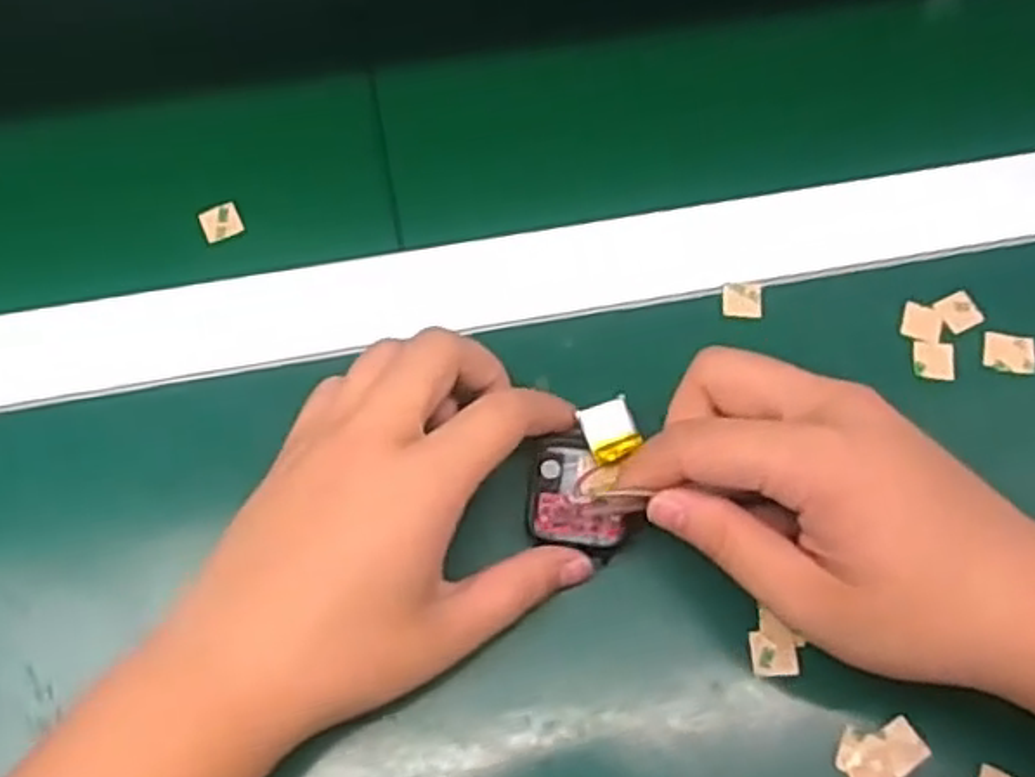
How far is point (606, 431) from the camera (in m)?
0.352
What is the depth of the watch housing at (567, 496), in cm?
35.2
